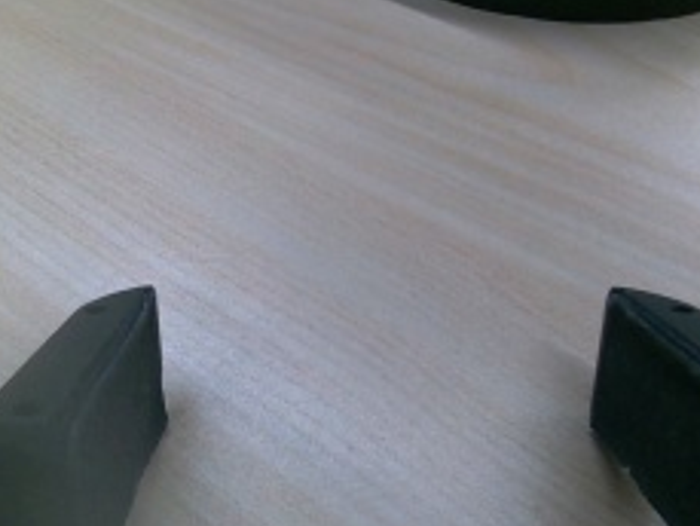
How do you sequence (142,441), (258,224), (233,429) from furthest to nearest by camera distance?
(258,224) > (233,429) > (142,441)

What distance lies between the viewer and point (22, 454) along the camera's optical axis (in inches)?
2.35

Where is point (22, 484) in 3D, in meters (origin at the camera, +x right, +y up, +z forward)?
(-0.031, -0.021, 0.060)

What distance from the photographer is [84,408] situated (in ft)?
0.211

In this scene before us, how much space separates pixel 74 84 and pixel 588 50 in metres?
0.114

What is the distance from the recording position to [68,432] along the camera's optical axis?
0.061 meters

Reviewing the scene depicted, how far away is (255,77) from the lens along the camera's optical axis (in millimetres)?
146

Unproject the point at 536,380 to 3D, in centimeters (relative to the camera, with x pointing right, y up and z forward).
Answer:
(3.1, -1.9, 11.0)

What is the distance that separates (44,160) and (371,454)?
8.8 centimetres

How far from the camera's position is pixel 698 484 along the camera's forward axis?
7.2 centimetres

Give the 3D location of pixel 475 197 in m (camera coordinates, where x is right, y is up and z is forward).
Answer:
(0.024, 0.013, 0.130)

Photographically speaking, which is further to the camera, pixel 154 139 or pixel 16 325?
pixel 154 139

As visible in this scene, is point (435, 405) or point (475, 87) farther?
point (475, 87)

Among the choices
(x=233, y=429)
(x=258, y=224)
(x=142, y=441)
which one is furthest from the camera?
(x=258, y=224)

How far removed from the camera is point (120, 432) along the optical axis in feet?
0.244

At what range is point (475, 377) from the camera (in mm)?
110

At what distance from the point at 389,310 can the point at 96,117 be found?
7.6cm

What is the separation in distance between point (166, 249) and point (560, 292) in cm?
7.2

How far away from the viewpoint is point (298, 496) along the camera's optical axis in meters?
0.100

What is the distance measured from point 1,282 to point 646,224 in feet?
0.392

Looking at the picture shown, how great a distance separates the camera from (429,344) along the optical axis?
0.372ft

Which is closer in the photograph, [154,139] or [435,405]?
[435,405]
